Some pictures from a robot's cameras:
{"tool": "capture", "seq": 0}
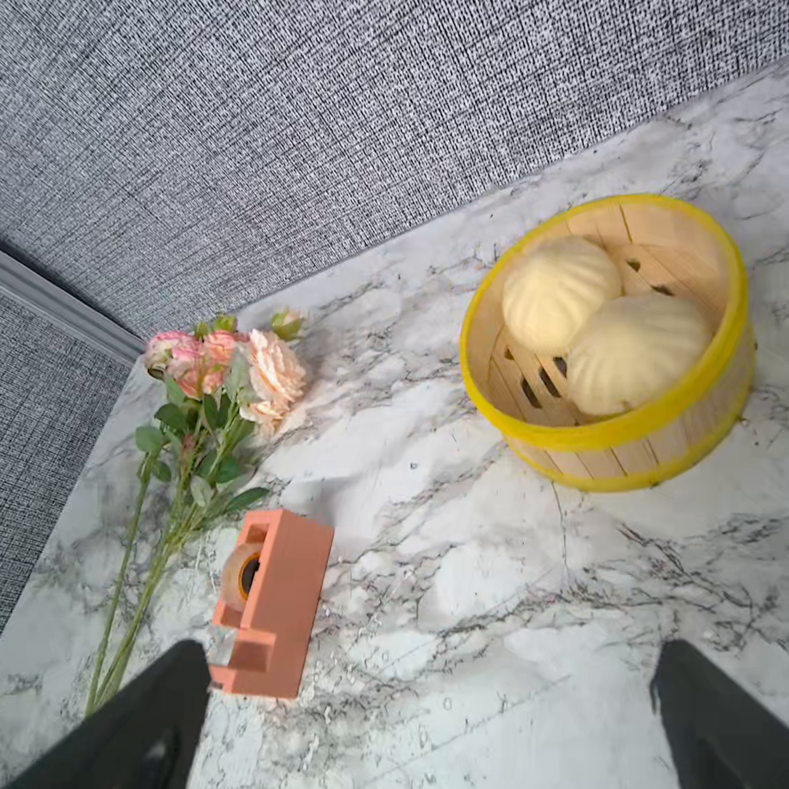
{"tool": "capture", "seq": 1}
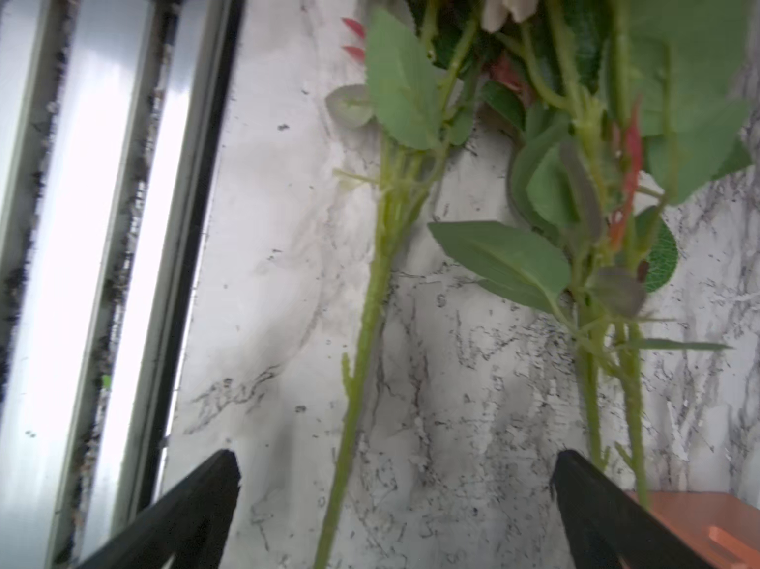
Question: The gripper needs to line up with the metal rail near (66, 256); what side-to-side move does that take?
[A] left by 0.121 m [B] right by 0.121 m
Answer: [A]

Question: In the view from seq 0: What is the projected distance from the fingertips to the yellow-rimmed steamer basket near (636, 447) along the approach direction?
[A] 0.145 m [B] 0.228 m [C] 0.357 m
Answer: [A]

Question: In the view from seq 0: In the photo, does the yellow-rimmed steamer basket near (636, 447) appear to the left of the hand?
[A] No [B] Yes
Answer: [A]

